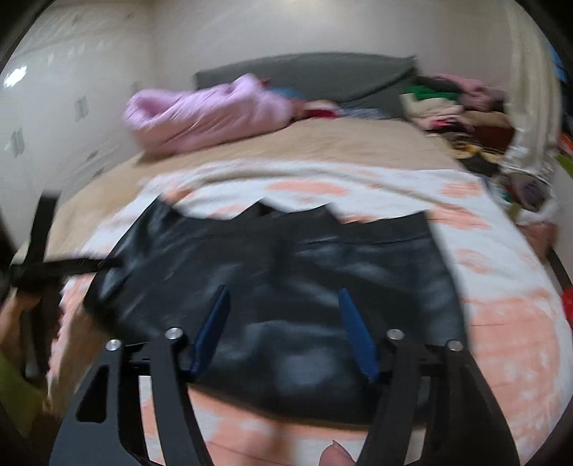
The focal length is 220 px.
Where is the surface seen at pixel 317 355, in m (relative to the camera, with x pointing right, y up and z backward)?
(0.026, -0.097, -0.156)

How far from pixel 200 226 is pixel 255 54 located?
227.5cm

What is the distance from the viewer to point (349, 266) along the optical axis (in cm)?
23.0

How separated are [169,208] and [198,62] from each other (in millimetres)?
2538

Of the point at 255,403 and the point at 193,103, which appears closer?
the point at 255,403

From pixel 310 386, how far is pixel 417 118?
5.730ft

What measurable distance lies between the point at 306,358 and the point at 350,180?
43.2cm

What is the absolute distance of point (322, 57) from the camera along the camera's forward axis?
58.27 inches

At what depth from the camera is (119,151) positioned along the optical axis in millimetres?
1847

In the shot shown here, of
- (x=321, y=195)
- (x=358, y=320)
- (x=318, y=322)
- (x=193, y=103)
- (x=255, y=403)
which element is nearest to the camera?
(x=358, y=320)

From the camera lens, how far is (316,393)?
13.2 cm

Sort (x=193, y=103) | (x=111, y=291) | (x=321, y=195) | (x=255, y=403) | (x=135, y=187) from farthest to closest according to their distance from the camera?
(x=193, y=103), (x=135, y=187), (x=321, y=195), (x=111, y=291), (x=255, y=403)

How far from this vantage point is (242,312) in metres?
0.198

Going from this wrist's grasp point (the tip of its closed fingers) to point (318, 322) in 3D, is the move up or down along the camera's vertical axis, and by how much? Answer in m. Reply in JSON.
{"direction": "down", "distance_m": 0.040}

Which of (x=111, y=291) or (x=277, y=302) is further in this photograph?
(x=111, y=291)

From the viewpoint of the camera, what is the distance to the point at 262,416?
0.137 meters

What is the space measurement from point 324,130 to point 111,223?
41.17 inches

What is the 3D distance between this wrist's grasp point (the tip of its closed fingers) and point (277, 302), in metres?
0.081

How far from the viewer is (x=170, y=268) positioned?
25.6cm

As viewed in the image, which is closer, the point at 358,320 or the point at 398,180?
the point at 358,320

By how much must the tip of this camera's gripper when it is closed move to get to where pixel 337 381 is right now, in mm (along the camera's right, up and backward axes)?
(39, -75, -8)

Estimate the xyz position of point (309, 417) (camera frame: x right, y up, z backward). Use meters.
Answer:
(0.019, -0.139, -0.124)

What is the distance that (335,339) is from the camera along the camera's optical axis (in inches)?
6.45

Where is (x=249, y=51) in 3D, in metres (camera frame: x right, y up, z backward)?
(-0.364, 1.884, -1.650)

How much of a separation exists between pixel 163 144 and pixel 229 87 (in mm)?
530

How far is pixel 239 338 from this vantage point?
17.6 centimetres

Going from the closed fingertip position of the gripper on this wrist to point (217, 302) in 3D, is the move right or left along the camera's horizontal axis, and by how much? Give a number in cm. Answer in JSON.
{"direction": "left", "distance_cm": 3.2}
